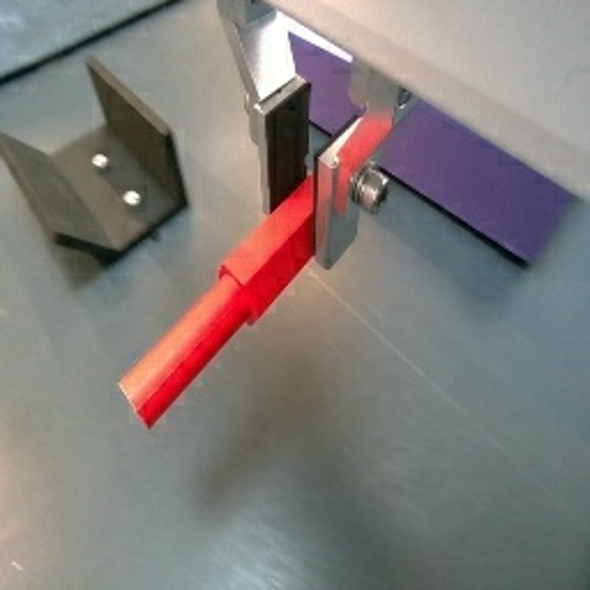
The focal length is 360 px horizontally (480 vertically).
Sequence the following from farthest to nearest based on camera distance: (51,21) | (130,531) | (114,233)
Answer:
(51,21), (114,233), (130,531)

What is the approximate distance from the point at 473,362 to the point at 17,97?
1.450 feet

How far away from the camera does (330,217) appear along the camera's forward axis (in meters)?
0.13

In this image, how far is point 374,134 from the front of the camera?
4.63 inches

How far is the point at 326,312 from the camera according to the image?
0.707ft

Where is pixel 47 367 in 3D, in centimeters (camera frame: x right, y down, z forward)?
(-13.9, 3.2, 20.5)

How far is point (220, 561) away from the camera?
0.15 meters

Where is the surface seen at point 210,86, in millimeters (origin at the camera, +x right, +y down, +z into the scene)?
(-76, -153, 351)

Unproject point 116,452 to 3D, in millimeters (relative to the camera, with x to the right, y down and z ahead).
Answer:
(-86, 60, 179)

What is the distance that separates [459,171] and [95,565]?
25.4 cm

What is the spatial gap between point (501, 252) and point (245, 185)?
18.2 centimetres

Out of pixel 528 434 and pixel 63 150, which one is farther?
pixel 63 150

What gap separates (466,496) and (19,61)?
1.604ft

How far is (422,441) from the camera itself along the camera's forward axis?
176 millimetres

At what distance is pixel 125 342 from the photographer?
0.692ft

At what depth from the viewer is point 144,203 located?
0.856ft

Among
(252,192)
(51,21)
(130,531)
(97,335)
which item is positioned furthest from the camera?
(51,21)

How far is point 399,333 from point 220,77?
272mm

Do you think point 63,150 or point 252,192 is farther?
point 63,150

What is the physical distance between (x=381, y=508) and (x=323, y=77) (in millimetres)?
229

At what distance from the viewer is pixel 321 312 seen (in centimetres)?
21.6

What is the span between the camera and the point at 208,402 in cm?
19.1

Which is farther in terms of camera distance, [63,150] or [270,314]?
[63,150]
